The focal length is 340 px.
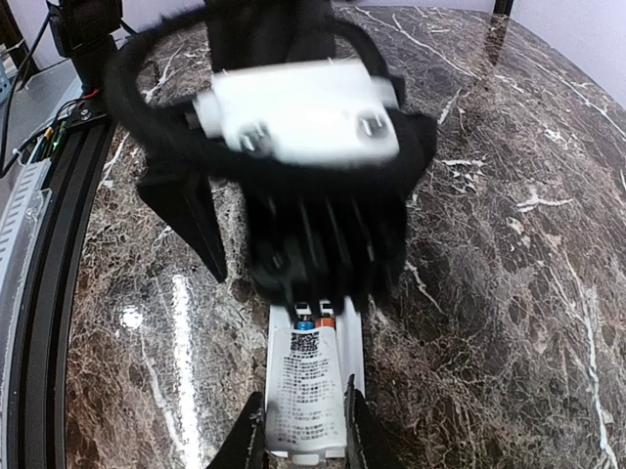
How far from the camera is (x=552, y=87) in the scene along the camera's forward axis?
340 millimetres

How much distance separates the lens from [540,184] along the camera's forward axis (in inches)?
9.47

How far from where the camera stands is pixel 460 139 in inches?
10.75

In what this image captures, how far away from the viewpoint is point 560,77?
0.361 meters

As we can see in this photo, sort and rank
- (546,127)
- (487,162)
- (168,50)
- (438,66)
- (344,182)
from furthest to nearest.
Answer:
(168,50) > (438,66) > (546,127) > (487,162) > (344,182)

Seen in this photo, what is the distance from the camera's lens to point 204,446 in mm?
149

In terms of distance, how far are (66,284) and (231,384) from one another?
5.92 inches

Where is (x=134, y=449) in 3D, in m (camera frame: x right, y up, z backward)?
(-0.095, -0.120, -0.145)

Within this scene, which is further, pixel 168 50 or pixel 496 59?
pixel 168 50

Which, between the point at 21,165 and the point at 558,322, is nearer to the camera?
the point at 558,322

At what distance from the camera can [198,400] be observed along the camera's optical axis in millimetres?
163

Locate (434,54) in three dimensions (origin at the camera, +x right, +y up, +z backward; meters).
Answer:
(0.173, 0.239, -0.375)

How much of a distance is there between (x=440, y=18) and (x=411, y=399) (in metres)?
0.589

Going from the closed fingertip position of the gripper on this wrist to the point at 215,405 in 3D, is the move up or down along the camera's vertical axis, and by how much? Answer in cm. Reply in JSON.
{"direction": "down", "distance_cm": 4.0}

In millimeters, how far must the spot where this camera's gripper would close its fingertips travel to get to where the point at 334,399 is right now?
9

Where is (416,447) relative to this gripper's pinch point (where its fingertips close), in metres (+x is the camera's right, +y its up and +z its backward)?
(0.058, -0.058, -0.050)

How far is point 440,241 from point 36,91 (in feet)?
2.095

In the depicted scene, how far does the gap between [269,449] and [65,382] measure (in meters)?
0.173

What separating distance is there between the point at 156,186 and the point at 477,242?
0.659 ft

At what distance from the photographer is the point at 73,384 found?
0.541 ft

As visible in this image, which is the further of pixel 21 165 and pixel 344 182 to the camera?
pixel 21 165

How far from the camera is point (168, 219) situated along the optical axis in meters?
0.139

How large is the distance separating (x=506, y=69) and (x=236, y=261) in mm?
424

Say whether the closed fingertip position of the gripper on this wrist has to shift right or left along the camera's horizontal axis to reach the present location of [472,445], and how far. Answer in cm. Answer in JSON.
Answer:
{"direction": "right", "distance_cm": 9.0}

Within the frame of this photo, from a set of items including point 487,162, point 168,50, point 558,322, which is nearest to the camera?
point 558,322

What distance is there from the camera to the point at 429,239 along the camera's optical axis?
21.5 cm

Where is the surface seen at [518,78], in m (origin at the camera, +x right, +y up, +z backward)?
(0.284, 0.207, -0.347)
